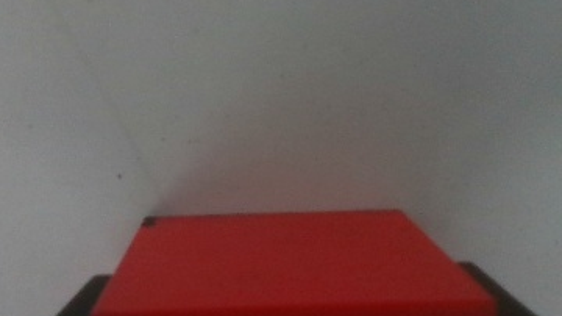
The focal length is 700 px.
**Question:** Guess how far the spot at x=119, y=238 is from the lens.
A. 3.6 cm
B. 6.9 cm
C. 13.4 cm
D. 1.8 cm
**Answer:** C

**Question:** Given 5.7 cm, is the spot at x=387, y=265 nearer the camera than that?
A. Yes
B. No
**Answer:** B

**Question:** Quick one: depth of the spot at x=292, y=255?
A. 7.5 cm
B. 11.0 cm
C. 16.1 cm
**Answer:** B

**Question:** What distance is the spot at x=517, y=247 from the camera at?
A. 19.9 cm
B. 13.8 cm
C. 9.6 cm
D. 6.7 cm
**Answer:** B

**Question:** Between the spot at x=517, y=247 and the spot at x=294, y=88, how far is it?
A. 1.4 cm
B. 10.3 cm
C. 2.8 cm
D. 5.3 cm
**Answer:** D

